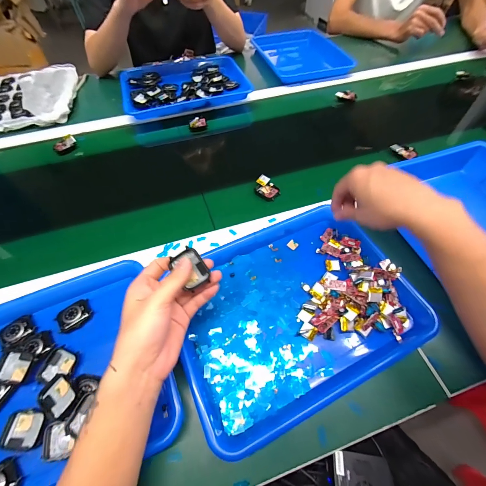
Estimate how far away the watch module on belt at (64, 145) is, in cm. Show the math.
Edges: (55, 151), (74, 137)
True size ≈ 5.5 cm
Size in the image = sqrt((74 - 55)^2 + (151 - 137)^2) = 24 px
Focal length ≈ 250 px
Depth = focal length * true size / size in the image = 250 * 5.5 / 24 = 57.3 cm
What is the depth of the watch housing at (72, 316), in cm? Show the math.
Edges: (58, 325), (91, 308)
True size ≈ 5.4 cm
Size in the image = sqrt((91 - 58)^2 + (325 - 308)^2) = 37 px
Depth = focal length * true size / size in the image = 250 * 5.4 / 37 = 36.5 cm
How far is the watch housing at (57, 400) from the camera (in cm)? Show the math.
Edges: (43, 411), (71, 384)
True size ≈ 4.7 cm
Size in the image = sqrt((71 - 43)^2 + (411 - 384)^2) = 39 px
Depth = focal length * true size / size in the image = 250 * 4.7 / 39 = 30.1 cm
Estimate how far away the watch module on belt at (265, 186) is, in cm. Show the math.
Edges: (256, 179), (274, 199)
True size ≈ 5.3 cm
Size in the image = sqrt((274 - 256)^2 + (199 - 179)^2) = 27 px
Depth = focal length * true size / size in the image = 250 * 5.3 / 27 = 49.1 cm
